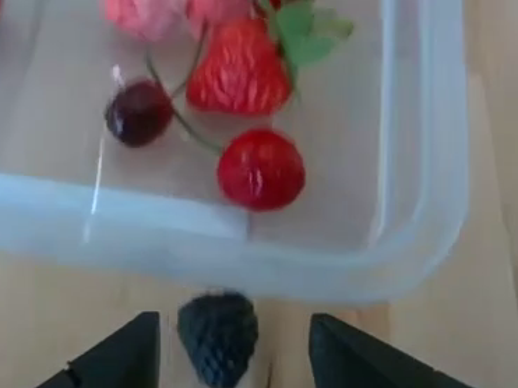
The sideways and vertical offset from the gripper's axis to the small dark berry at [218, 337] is 0.2 inches to the left and 0.3 inches down.
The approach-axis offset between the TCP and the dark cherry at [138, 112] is 2.2 inches.
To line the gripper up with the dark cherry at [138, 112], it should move 1.1 inches to the left and 1.9 inches up.
